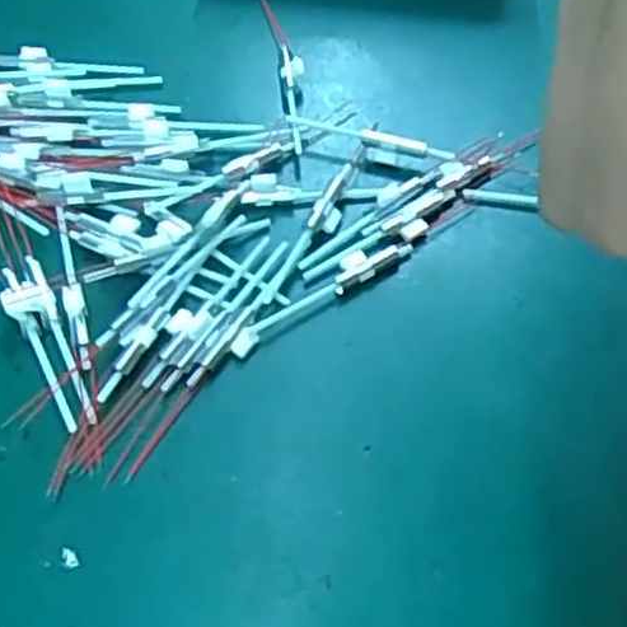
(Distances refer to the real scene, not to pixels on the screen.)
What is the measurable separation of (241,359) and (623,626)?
125 millimetres

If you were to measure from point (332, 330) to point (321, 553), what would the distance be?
0.07m

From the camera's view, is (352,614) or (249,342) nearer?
(352,614)

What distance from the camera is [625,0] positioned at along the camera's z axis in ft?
0.42

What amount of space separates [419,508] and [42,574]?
0.10 meters

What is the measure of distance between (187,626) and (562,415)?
116 mm

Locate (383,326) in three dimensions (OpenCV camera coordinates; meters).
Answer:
(0.022, 0.004, 0.271)

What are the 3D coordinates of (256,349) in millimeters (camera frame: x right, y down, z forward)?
(-16, 10, 260)

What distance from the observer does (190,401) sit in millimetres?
252

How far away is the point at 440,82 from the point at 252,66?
0.07 meters

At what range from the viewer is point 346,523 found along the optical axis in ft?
0.77

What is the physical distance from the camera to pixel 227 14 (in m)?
0.35

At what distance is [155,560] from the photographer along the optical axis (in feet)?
0.75

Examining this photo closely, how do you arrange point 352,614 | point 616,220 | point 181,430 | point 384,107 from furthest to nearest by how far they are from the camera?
1. point 384,107
2. point 181,430
3. point 352,614
4. point 616,220

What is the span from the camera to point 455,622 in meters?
0.22

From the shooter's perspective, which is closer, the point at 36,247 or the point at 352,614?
the point at 352,614

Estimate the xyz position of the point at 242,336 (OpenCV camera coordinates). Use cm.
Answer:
(-2.0, 0.6, 25.9)

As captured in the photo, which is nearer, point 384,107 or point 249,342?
point 249,342

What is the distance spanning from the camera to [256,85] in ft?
1.06

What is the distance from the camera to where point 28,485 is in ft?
0.79

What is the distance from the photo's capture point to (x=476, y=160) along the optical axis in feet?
0.97

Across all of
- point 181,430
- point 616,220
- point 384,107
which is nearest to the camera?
point 616,220

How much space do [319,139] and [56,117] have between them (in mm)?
91
